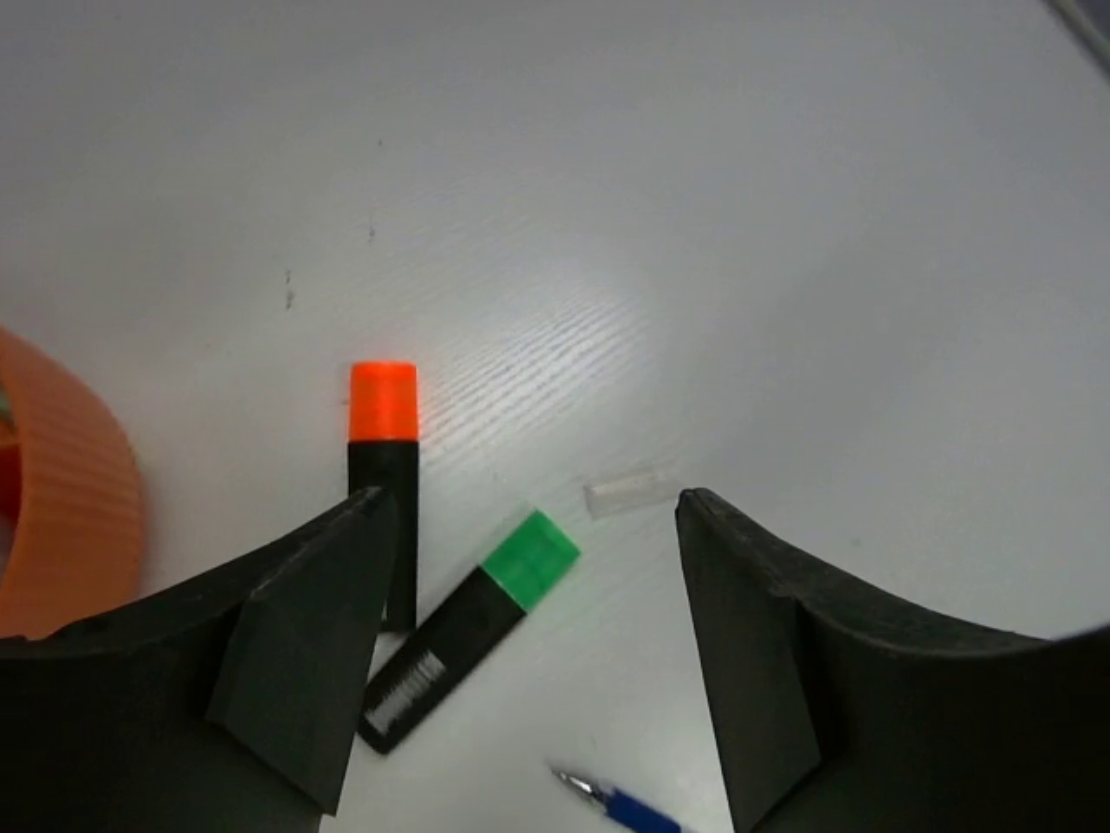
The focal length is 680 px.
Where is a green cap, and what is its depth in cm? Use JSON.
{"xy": [529, 563], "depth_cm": 26.0}
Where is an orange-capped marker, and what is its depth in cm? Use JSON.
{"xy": [384, 434], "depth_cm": 26.2}
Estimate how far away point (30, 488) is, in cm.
16.9
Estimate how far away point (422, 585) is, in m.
0.267
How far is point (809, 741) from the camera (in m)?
0.071
